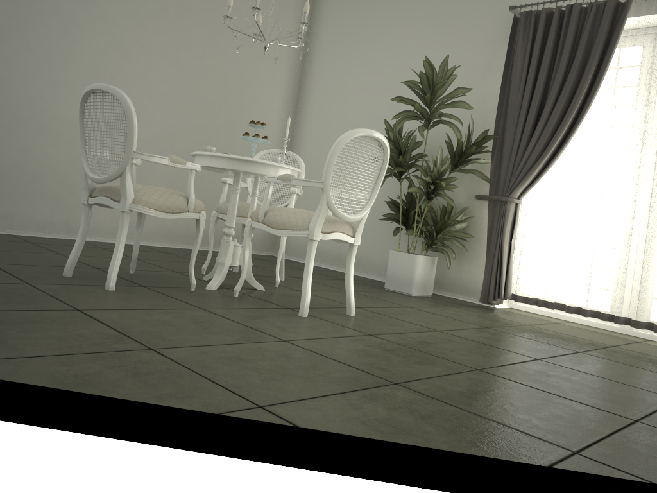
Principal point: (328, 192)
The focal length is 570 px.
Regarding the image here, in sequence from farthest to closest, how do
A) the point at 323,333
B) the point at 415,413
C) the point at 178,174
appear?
the point at 178,174
the point at 323,333
the point at 415,413

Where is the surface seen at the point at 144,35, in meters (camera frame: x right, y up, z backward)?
(-1.83, 1.56, -5.62)

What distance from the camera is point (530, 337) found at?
3.52 metres

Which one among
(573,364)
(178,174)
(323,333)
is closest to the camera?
(323,333)

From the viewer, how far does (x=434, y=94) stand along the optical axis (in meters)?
4.80

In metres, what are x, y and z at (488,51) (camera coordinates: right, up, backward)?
(1.52, 1.34, -5.37)

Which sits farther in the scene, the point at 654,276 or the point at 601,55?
the point at 601,55

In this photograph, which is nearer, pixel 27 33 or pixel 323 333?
pixel 323 333

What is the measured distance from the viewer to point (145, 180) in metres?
5.75

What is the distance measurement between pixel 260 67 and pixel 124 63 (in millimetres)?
1693

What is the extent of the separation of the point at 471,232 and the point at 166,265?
2.72 metres

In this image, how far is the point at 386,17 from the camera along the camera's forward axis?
20.7 ft

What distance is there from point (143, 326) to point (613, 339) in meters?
3.35

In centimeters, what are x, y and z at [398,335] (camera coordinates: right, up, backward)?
(36, -73, -291)

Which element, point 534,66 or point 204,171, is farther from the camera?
point 204,171

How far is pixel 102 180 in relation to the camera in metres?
3.01

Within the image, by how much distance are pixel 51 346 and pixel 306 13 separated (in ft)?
8.50

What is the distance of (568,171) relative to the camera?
15.2ft

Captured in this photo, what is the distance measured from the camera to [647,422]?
1.97 meters

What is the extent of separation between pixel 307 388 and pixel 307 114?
5.46m

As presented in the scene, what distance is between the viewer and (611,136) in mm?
4412

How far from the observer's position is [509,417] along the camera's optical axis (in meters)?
1.79

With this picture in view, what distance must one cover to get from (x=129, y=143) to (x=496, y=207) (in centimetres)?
313
